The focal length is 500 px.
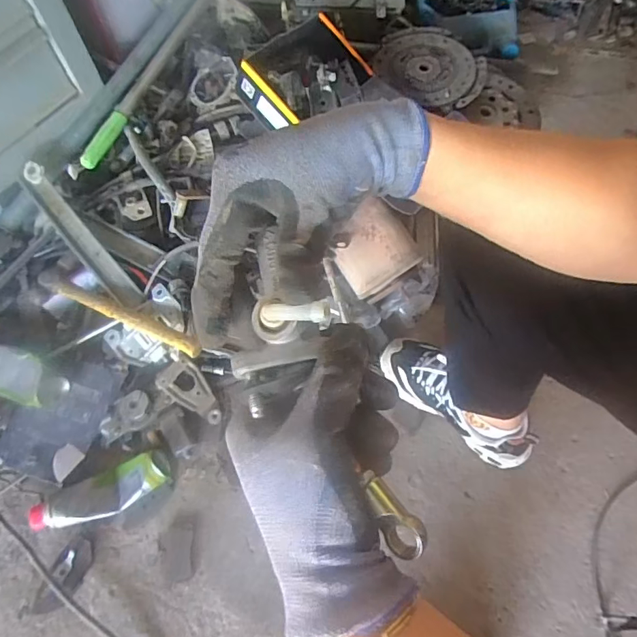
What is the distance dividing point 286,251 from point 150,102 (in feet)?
3.115

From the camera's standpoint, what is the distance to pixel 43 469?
75.1 centimetres

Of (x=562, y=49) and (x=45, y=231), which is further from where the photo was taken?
(x=562, y=49)

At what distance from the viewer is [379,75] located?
96.0 centimetres

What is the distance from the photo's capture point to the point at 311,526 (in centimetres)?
21.2

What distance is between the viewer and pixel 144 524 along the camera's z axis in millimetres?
771

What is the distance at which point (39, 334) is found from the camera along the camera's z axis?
2.824 ft

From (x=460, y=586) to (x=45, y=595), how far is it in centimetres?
59.0

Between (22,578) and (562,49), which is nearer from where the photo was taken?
(22,578)

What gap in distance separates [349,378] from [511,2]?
1357 millimetres

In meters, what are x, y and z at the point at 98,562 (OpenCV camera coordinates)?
(-0.325, 0.360, 0.746)

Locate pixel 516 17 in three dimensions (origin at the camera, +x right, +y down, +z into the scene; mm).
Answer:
(491, -745, 1207)

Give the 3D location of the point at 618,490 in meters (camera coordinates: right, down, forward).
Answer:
(0.448, 0.258, 0.739)

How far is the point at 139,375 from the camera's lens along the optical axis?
0.833 meters

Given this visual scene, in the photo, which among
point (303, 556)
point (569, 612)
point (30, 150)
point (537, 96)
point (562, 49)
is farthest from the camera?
point (562, 49)

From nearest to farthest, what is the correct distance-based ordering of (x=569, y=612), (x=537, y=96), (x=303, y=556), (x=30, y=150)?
(x=303, y=556), (x=569, y=612), (x=30, y=150), (x=537, y=96)

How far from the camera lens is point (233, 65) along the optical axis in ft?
3.181

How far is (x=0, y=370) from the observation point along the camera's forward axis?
2.682 feet

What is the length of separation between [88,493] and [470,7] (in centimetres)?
130.2

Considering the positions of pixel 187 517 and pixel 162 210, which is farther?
pixel 162 210

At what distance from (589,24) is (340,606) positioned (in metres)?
1.514

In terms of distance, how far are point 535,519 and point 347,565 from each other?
2.094ft

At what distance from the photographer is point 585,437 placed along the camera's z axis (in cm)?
79.1
